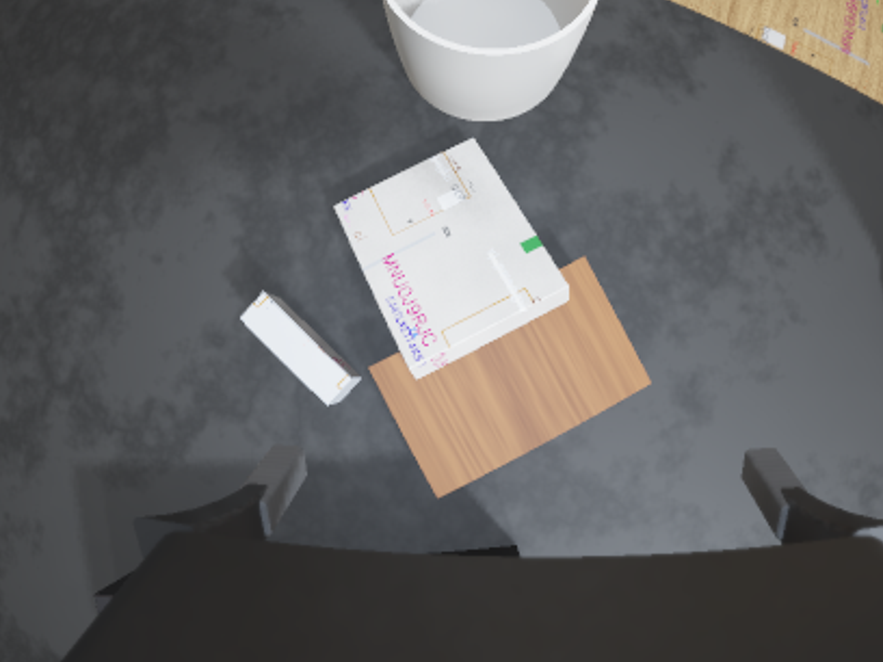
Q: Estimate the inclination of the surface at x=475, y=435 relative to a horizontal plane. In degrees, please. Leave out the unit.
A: 0
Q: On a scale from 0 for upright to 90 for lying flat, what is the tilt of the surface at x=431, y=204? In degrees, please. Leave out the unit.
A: 70
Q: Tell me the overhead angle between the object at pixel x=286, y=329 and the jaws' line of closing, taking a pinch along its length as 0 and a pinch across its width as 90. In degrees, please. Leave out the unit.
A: 42
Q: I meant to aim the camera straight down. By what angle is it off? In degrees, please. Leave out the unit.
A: 4
